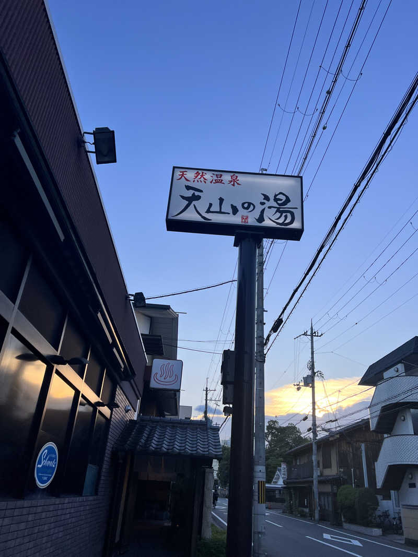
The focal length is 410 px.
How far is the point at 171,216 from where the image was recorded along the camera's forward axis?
7.92 m

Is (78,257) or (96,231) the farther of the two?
(96,231)

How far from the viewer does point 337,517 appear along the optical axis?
31000mm

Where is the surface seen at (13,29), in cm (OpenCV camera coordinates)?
(-171, -219, 357)

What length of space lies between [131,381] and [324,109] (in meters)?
8.65

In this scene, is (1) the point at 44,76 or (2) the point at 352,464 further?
(2) the point at 352,464

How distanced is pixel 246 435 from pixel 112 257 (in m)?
4.43

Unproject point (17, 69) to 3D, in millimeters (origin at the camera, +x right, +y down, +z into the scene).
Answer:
(-1754, -1920, 3727)

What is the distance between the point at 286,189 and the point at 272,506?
59.4m

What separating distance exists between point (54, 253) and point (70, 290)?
0.93m

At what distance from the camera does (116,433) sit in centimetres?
1020

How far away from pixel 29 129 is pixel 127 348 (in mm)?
7390

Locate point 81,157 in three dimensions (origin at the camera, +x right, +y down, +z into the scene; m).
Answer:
(-1.81, -1.71, 5.76)

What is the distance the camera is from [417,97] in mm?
5883

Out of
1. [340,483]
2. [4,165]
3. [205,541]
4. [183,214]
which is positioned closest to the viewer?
[4,165]

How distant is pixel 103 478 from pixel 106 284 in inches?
180

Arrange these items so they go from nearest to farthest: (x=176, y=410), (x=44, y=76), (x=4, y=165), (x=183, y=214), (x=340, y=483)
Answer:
1. (x=4, y=165)
2. (x=44, y=76)
3. (x=183, y=214)
4. (x=176, y=410)
5. (x=340, y=483)

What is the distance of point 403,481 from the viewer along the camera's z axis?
27531 mm

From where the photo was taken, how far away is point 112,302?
8031 millimetres

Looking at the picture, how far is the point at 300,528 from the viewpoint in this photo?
27.1 metres

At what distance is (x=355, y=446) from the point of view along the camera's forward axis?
3603 centimetres

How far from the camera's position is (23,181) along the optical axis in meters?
3.78

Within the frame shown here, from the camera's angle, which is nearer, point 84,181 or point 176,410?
point 84,181
